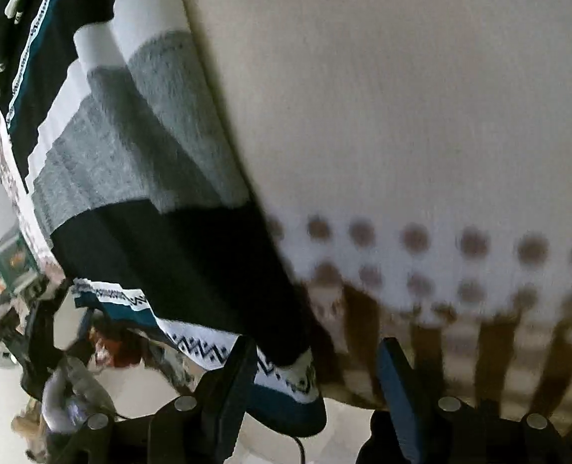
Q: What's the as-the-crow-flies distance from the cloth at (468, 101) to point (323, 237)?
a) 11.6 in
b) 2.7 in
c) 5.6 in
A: b
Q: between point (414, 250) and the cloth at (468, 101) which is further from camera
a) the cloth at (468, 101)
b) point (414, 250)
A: b
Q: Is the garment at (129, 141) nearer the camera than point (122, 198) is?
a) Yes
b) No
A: a
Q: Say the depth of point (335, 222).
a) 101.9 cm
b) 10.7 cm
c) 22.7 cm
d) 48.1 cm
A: b
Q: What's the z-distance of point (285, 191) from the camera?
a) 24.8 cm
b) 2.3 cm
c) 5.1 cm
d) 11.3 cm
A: d
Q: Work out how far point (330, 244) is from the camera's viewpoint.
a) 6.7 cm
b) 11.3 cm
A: b
